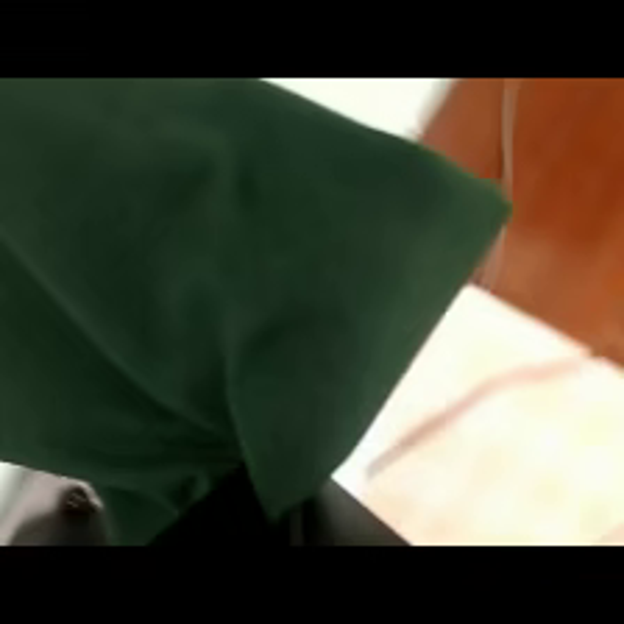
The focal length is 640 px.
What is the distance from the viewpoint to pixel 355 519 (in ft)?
0.474
